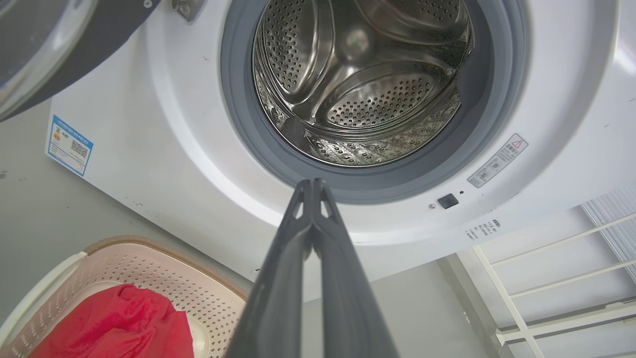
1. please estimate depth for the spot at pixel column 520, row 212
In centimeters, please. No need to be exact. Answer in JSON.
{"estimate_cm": 33}
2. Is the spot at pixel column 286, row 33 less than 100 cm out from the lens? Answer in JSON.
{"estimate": true}
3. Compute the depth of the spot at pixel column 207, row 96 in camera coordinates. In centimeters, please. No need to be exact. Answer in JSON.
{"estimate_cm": 32}
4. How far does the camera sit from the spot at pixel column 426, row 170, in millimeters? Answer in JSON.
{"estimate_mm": 345}
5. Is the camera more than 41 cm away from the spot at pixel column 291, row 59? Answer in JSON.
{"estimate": true}
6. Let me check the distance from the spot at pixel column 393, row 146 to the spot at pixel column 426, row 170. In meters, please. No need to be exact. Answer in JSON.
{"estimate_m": 0.33}
